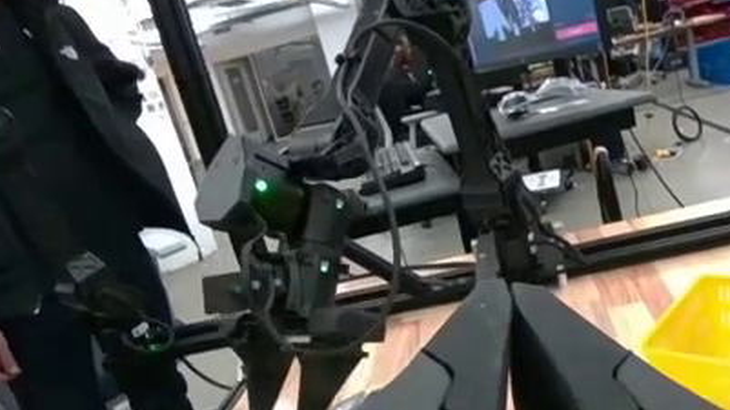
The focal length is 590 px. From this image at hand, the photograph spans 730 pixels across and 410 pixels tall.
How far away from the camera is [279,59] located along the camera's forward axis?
5191mm

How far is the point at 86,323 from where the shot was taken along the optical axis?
93.7 centimetres

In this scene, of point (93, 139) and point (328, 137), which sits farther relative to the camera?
point (93, 139)

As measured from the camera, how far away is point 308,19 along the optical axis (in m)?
5.29

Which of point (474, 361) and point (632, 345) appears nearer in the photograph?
point (474, 361)

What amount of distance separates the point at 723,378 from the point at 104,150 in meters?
1.12

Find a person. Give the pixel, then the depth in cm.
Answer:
[30,75], 113.2 cm

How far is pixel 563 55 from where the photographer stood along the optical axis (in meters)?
1.14

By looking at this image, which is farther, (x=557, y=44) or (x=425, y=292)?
(x=557, y=44)

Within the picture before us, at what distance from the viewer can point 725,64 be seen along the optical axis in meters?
5.36

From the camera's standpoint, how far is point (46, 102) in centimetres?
114.8

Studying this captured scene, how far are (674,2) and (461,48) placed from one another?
552.1 cm

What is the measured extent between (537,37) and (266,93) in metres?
4.24

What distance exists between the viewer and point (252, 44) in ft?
17.36

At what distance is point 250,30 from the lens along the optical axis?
207.97 inches

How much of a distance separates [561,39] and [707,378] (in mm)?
837

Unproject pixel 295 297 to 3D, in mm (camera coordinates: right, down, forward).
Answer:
(-55, 77, 509)

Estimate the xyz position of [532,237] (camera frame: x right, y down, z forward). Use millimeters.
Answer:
(234, 46, 802)
